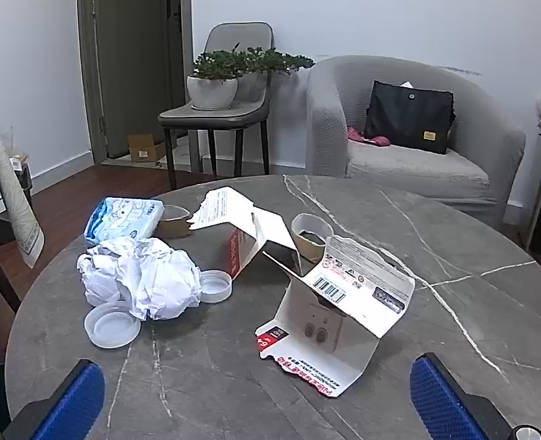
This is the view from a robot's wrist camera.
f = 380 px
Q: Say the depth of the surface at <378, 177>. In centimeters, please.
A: ~108.3 centimeters
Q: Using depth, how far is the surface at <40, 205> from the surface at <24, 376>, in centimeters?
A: ~194.9 centimeters
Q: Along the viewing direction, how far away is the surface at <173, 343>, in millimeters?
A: ~235 millimeters
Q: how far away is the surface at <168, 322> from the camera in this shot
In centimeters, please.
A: ~25.4 centimeters
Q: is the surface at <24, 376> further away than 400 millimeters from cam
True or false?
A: False
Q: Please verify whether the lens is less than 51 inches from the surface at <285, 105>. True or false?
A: False
